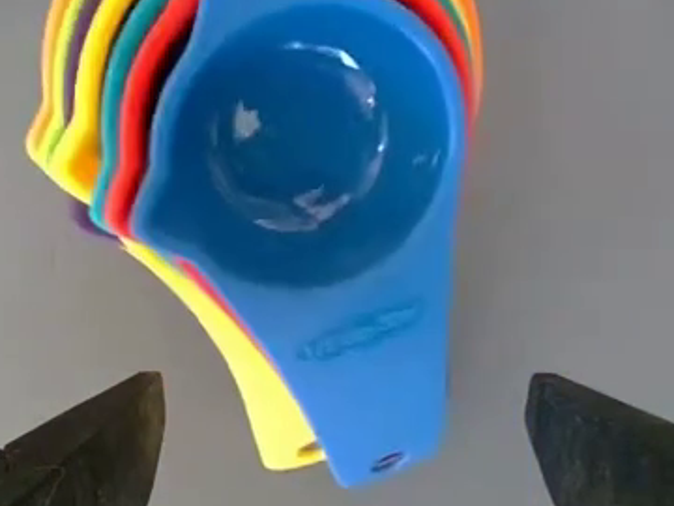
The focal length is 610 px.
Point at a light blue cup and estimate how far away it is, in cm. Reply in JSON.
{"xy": [298, 193], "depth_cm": 11.4}
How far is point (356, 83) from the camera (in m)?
0.106
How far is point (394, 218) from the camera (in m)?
0.111
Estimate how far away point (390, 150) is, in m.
0.110
